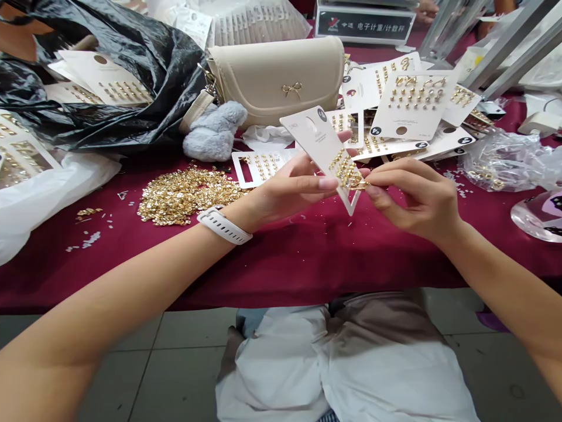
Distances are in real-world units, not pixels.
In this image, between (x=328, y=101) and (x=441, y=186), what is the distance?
0.288 meters

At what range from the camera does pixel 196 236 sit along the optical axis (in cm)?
17.5

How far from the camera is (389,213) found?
0.461ft

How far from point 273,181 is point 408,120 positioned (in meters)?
0.242

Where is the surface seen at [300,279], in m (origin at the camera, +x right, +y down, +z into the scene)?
(0.021, 0.096, 0.193)

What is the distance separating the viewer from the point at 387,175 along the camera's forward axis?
0.131 metres

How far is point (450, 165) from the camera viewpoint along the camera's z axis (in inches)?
10.68

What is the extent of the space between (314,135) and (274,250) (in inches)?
6.20

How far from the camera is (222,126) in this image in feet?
0.866

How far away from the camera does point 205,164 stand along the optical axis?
0.974 ft

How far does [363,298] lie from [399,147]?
0.344m

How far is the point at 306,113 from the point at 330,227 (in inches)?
6.27

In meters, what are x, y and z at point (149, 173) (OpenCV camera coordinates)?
(-0.181, -0.069, 0.285)

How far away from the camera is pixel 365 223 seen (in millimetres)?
226

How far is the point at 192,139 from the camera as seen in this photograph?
0.890 ft

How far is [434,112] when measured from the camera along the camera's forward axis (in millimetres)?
217

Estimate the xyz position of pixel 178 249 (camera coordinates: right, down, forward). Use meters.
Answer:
(-0.085, 0.043, 0.170)
